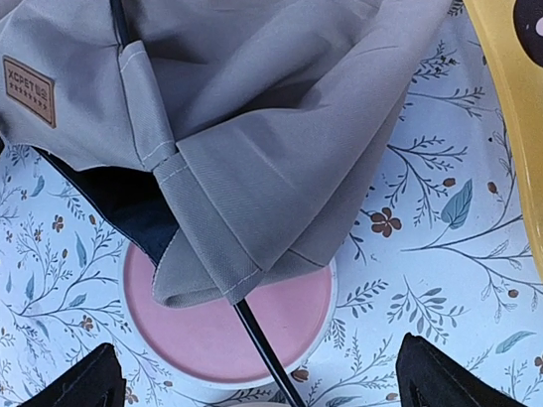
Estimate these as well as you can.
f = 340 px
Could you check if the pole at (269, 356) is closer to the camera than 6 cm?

nope

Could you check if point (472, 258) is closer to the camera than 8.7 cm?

nope

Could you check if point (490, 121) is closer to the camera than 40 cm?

yep

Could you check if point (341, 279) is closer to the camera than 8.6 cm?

nope

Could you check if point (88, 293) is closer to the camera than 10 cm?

nope

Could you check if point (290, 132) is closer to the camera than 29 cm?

yep

